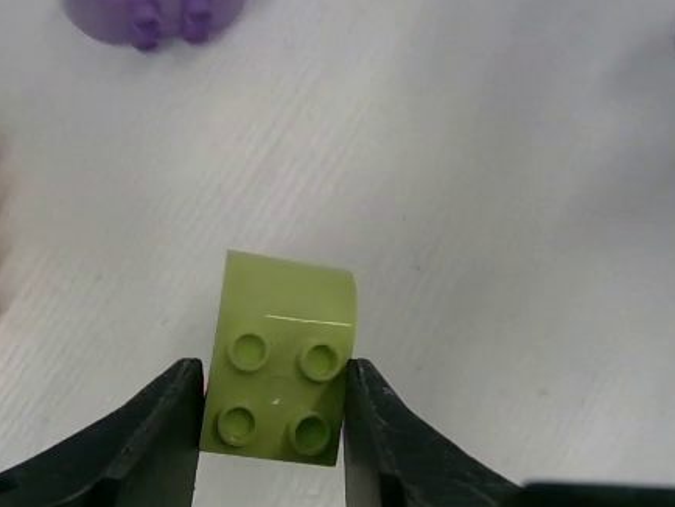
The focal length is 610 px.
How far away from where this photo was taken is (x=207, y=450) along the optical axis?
0.132 m

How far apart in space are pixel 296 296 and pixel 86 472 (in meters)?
0.072

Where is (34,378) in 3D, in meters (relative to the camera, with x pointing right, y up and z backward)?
(-0.095, -0.039, -0.180)

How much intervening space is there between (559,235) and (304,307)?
13.5 cm

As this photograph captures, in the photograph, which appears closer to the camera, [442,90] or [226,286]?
[226,286]

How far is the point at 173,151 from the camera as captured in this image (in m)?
0.198

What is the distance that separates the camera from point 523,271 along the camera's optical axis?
0.763 ft

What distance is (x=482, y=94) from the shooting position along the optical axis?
233 mm

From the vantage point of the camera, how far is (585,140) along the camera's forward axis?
24.4 cm

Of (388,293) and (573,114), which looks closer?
(388,293)

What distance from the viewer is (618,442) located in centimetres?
23.9

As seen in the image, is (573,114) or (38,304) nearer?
(38,304)

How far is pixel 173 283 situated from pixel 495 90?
0.137 meters

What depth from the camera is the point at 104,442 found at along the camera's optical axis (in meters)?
0.088

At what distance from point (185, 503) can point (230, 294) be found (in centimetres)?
4.6

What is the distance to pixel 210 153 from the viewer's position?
202mm

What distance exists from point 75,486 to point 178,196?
13.7 cm

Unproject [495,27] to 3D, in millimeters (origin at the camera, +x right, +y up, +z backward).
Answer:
(58, 83, -236)

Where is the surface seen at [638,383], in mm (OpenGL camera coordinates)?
(118, -51, -244)

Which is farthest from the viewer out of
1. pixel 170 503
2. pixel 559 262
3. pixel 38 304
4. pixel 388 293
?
pixel 559 262

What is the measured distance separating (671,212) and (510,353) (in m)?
0.090

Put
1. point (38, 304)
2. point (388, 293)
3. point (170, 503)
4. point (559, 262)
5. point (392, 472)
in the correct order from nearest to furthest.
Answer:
point (392, 472) → point (170, 503) → point (38, 304) → point (388, 293) → point (559, 262)

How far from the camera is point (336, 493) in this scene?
20.6 centimetres
